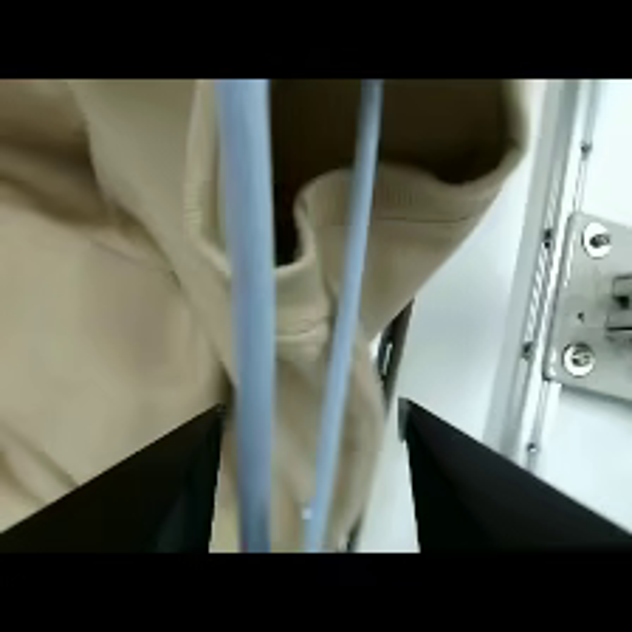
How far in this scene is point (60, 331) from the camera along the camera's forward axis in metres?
0.31

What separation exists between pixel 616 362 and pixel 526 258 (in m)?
0.08

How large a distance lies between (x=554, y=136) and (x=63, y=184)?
282 mm

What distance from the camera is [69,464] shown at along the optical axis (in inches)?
11.73

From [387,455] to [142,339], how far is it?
0.476ft

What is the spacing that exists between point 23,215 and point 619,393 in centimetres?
33.0

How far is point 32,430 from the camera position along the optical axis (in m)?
0.30

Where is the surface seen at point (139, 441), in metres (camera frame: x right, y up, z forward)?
(-0.069, -0.051, 0.301)

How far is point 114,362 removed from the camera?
12.24 inches

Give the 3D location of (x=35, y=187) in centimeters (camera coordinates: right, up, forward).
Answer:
(-12.2, 6.6, 32.0)

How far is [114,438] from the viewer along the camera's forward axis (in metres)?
0.30

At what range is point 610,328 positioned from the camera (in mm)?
377

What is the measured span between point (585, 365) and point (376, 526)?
14.7 cm

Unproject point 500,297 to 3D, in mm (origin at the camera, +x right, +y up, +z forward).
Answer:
(118, 17, 388)

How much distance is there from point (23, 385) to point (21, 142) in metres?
0.11

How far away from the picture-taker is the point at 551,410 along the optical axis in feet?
1.25

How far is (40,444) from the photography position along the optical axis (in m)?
0.30

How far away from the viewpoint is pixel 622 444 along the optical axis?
1.323 feet
